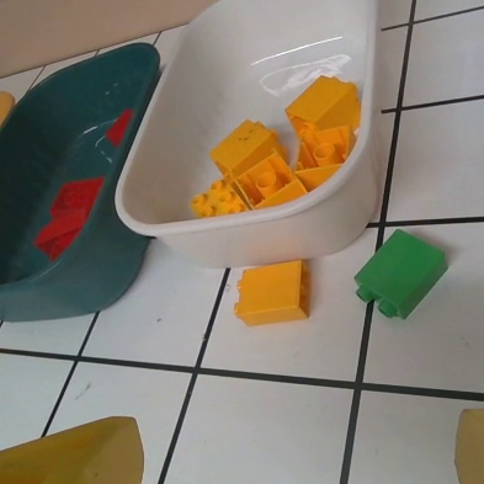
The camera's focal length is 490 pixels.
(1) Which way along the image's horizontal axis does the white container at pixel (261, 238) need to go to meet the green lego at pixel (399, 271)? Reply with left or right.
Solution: Right.
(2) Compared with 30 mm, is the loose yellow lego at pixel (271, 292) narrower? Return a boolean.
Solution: False
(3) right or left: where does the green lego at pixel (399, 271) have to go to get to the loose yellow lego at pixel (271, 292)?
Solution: Left.
